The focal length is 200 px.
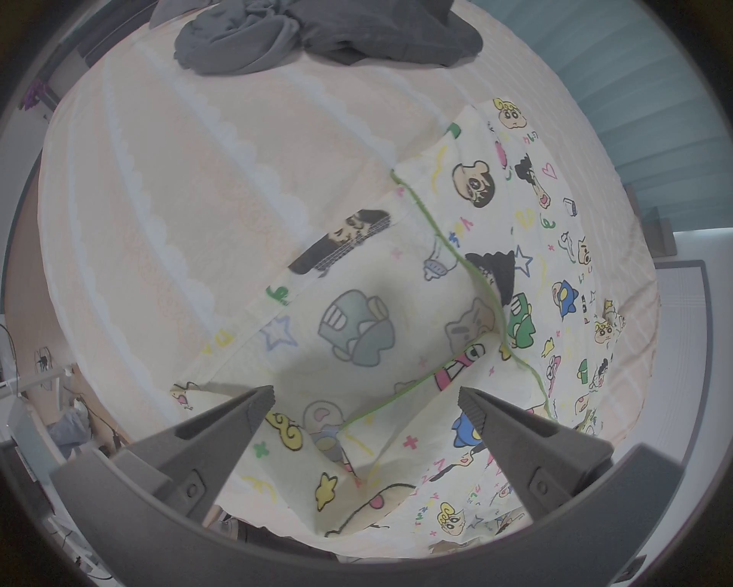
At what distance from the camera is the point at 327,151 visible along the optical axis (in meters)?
0.114

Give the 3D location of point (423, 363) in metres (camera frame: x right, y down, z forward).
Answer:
(0.038, 0.046, 0.125)

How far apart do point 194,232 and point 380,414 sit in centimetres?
16.3

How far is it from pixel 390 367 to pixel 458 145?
0.591ft

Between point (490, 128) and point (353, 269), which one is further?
point (490, 128)

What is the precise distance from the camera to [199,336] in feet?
0.314

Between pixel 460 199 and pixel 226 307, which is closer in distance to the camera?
pixel 226 307

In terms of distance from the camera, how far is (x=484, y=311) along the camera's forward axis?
0.133m

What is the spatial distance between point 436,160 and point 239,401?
183mm

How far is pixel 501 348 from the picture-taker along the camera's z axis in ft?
0.430

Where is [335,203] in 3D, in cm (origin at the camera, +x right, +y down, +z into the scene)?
(-1.9, -5.6, 11.6)

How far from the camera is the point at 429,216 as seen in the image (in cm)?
11.7

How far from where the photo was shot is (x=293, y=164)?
0.360ft

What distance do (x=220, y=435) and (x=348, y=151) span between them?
164 mm

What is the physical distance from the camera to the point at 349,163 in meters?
0.117

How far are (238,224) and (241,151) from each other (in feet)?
0.179

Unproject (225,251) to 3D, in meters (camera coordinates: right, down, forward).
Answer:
(-0.083, -0.025, 0.101)

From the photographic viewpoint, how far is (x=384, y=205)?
0.106 meters

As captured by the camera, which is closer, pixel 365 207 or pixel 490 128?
pixel 365 207

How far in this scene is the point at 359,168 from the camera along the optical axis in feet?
0.389
